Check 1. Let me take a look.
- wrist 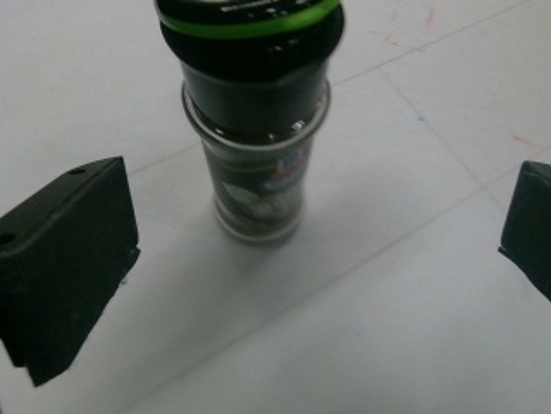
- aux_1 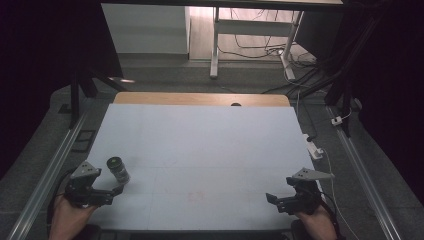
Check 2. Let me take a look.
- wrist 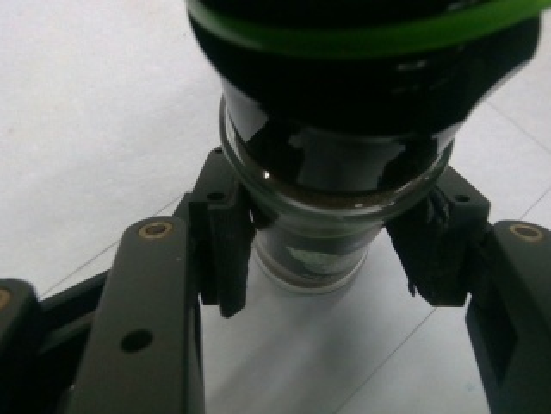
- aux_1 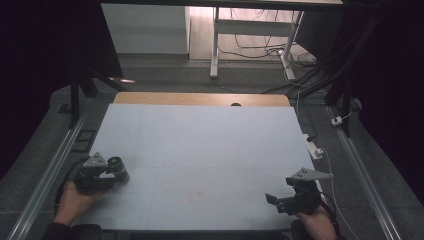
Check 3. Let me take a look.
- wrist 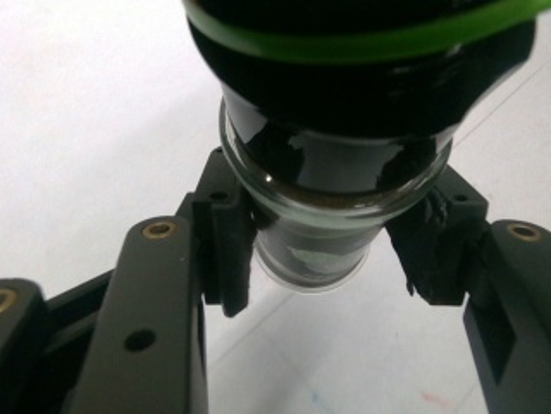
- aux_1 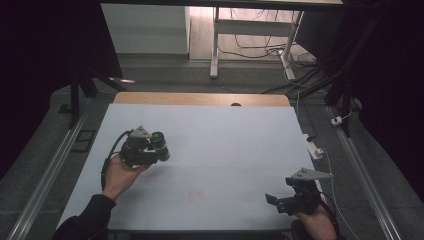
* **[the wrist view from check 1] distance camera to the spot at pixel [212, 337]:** 15.2 cm
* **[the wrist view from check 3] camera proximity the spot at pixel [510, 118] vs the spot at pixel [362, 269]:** the spot at pixel [362, 269]
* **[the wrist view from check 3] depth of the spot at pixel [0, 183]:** 21.4 cm
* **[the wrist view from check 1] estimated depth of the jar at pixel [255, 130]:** 9.9 cm
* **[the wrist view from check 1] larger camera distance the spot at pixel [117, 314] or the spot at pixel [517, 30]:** the spot at pixel [517, 30]
